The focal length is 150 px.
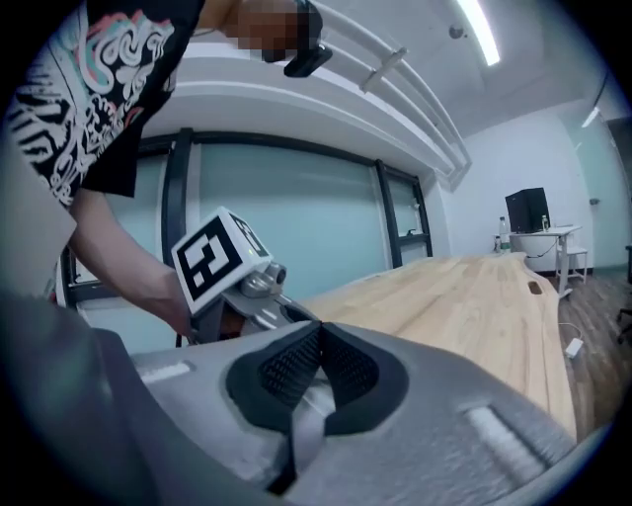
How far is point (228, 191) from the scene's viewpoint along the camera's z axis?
822mm

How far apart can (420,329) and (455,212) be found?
3.182 meters

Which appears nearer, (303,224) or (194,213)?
(194,213)

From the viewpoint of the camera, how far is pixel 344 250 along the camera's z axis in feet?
3.979

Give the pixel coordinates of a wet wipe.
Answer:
(298, 436)

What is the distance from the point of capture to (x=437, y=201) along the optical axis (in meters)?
1.713

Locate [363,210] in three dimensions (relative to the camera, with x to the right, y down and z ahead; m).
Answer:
(0.425, -0.363, 1.366)

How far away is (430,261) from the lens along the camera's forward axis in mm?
913

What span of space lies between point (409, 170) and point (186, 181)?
7.660 ft

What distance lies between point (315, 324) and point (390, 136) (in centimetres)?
172.2

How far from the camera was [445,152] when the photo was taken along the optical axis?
1.544 m

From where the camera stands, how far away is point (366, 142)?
1.123 metres

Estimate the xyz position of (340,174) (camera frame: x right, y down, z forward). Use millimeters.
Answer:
(190, -675, 1261)

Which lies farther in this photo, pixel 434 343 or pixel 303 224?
pixel 303 224

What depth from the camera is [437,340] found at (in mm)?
200

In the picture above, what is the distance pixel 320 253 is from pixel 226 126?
109.5 centimetres

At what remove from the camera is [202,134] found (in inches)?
26.59

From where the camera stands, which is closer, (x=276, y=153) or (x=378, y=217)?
(x=276, y=153)
